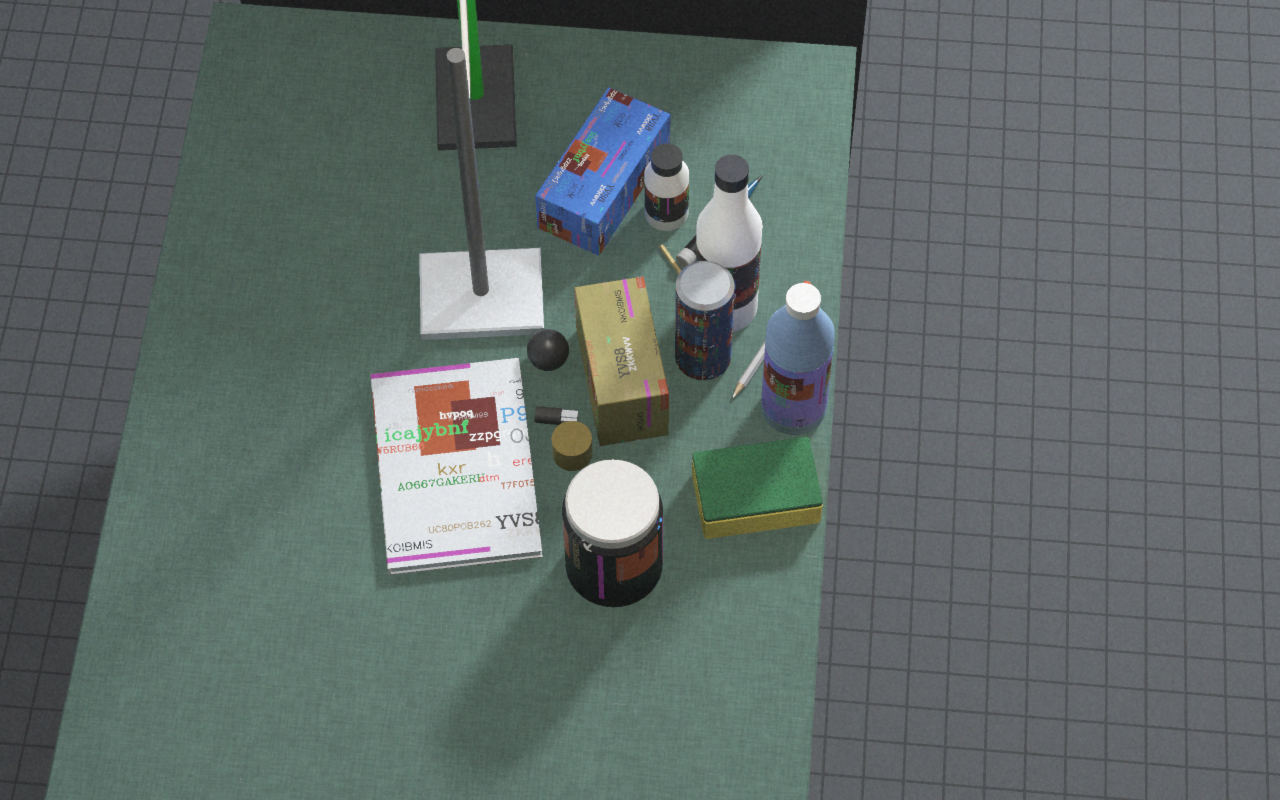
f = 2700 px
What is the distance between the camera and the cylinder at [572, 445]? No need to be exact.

2.5m

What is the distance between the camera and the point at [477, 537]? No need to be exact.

2.4m

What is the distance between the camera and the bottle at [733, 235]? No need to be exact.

2.4m

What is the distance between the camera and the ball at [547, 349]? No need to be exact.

2.5m

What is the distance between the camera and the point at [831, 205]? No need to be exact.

2.6m

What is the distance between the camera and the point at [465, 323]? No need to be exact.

2.6m

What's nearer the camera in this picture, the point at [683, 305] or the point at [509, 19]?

the point at [683, 305]

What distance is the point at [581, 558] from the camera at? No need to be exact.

2.4m

